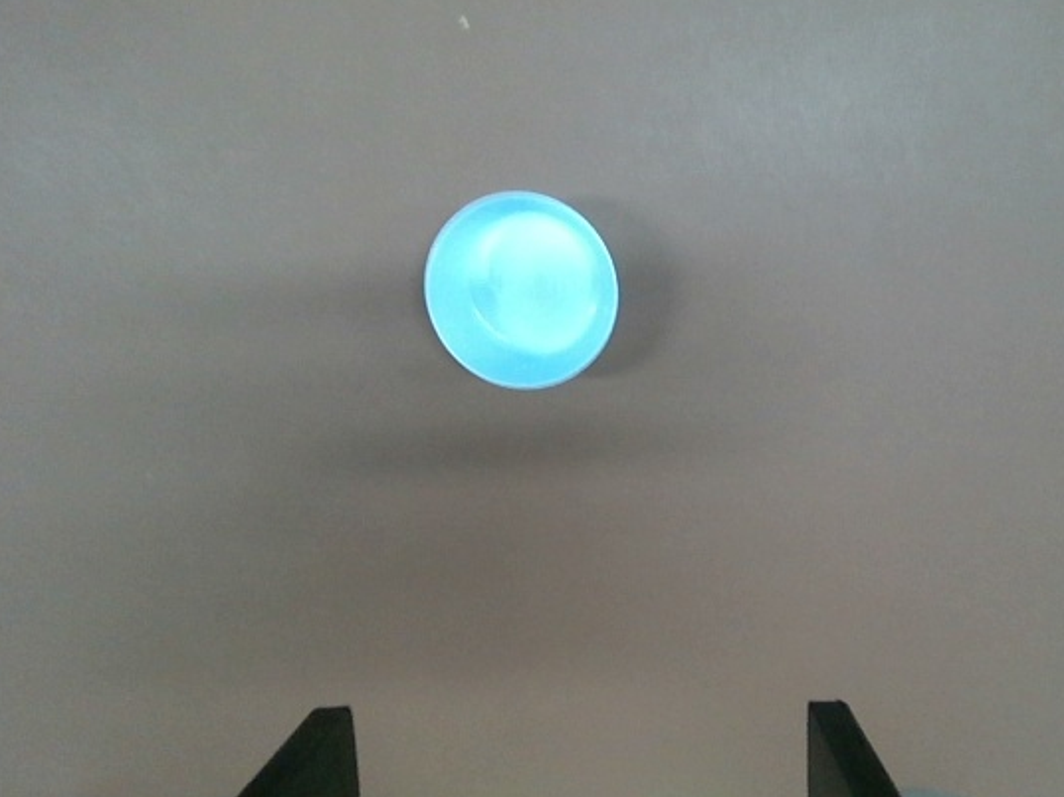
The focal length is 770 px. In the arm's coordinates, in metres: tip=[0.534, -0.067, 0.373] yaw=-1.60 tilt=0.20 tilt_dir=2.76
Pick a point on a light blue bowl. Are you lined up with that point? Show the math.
Light blue bowl: pixel (520, 270)
Where the gripper would land: (649, 356)
Offset right in the picture ≈ -0.085 m
Offset up in the picture ≈ 0.059 m
Picture right, in the arm's axes = (cos(yaw), sin(yaw)) = (cos(-1.60), sin(-1.60)) = (-0.029, -1.000)
Picture up, in the arm's axes = (-sin(yaw), cos(yaw)) = (1.000, -0.029)
Move = offset right × picture right + offset up × picture up = -0.085 × (-0.029, -1.000) + 0.059 × (1.000, -0.029) = (0.061, 0.083) m
New position = tip + move = (0.534, -0.067) + (0.061, 0.083) = (0.595, 0.016) m
Distance to move = √(0.061² + 0.083²) = 0.103 m
Lined up (within 0.02 m)? 0.103 ≥ 0.02, so no
